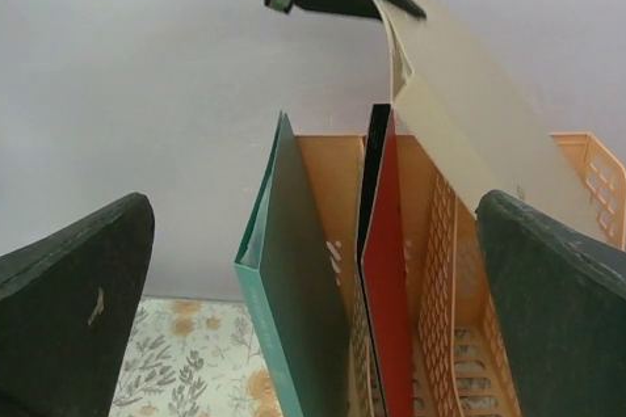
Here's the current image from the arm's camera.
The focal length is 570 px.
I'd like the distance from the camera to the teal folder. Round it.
0.42 m
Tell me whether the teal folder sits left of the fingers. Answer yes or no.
yes
